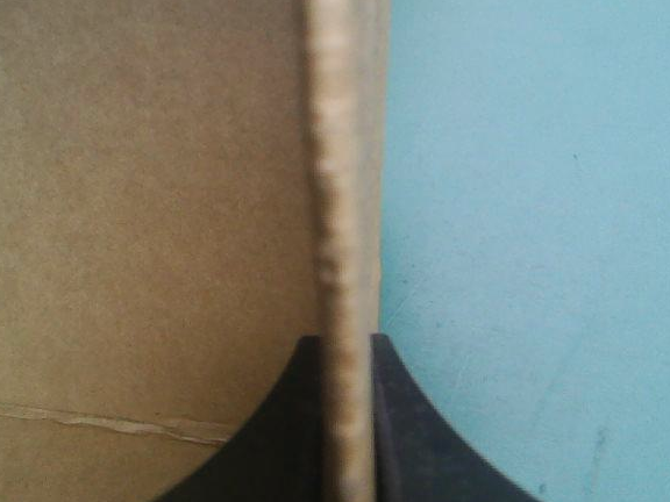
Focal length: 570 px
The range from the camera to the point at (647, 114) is thirty-three centimetres.
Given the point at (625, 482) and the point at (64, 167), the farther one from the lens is the point at (625, 482).
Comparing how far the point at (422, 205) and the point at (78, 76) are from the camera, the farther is the point at (422, 205).
